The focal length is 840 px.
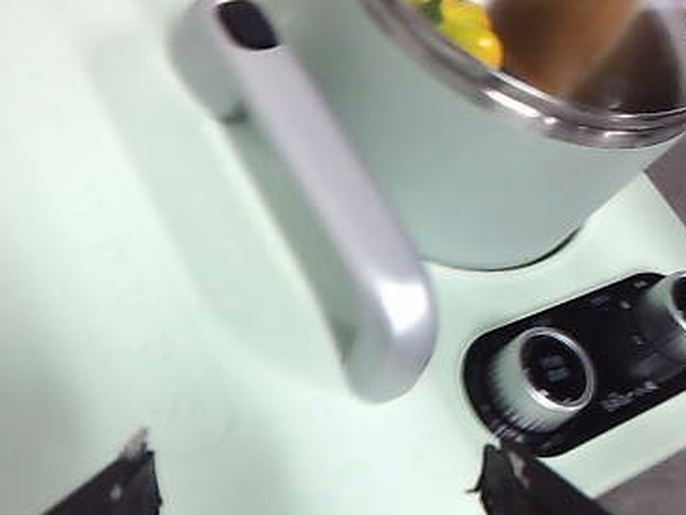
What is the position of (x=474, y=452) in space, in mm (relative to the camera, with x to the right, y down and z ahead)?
(40, 59, 255)

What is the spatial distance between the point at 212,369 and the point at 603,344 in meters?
0.171

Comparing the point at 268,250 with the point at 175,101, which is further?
the point at 175,101

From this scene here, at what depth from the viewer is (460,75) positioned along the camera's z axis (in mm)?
262

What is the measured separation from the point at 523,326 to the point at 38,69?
196mm

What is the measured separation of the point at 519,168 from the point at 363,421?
101 millimetres

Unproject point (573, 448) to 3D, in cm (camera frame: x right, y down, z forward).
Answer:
(8.3, 6.9, 30.5)

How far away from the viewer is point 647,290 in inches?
13.95

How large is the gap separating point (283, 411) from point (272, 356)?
0.017 meters

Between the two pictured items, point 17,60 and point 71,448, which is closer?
point 71,448

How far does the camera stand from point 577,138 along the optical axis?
27.0 centimetres

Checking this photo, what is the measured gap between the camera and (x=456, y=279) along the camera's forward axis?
333 mm

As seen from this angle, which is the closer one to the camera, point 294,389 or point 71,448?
point 71,448

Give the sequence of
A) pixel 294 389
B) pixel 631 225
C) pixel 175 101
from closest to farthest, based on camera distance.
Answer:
pixel 294 389 → pixel 175 101 → pixel 631 225

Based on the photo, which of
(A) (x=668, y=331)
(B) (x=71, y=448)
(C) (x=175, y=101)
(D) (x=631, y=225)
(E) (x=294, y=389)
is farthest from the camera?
(D) (x=631, y=225)

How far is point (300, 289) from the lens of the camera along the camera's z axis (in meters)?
0.261

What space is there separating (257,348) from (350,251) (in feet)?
0.133

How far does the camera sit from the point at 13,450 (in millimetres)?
209

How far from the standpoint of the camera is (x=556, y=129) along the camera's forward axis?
0.876 feet

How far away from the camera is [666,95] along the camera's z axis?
1.042ft

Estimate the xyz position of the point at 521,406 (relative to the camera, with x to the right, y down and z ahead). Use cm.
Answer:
(6.1, 5.1, 29.2)

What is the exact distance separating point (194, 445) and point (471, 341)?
0.130 meters

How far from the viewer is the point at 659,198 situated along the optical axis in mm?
401
